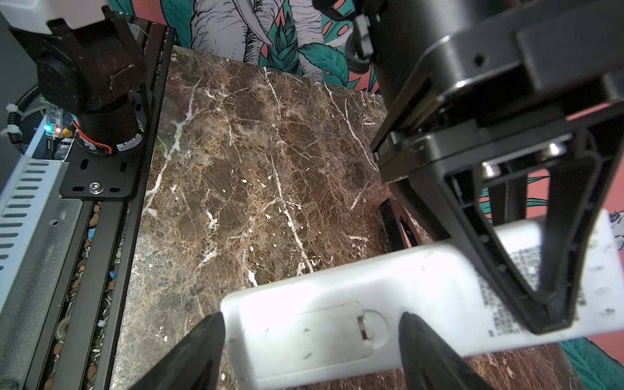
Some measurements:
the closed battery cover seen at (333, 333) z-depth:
10.2 centimetres
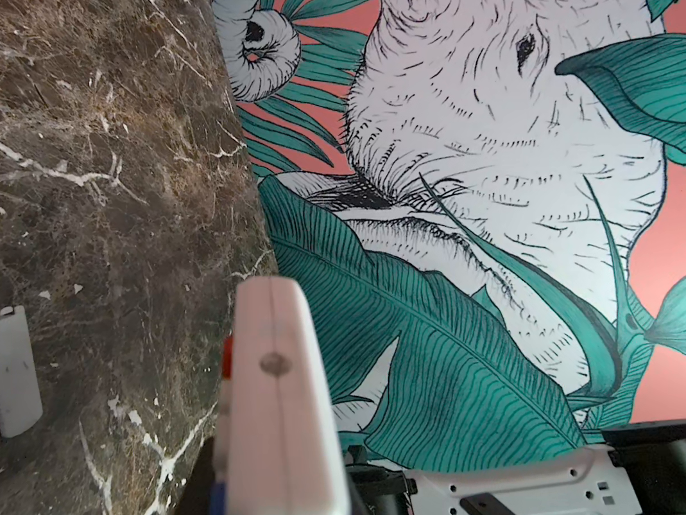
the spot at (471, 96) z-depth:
74.3 centimetres
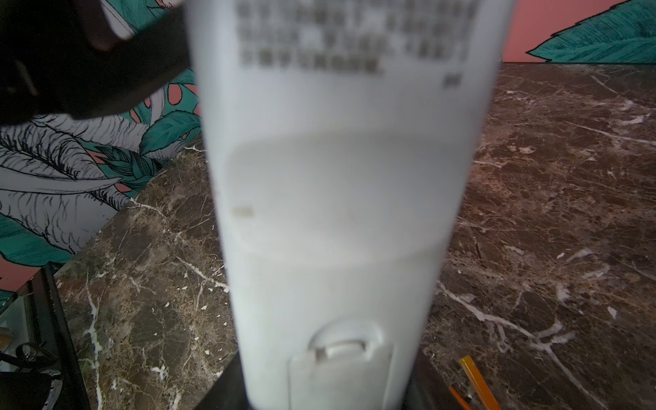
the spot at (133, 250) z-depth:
42.7 centimetres
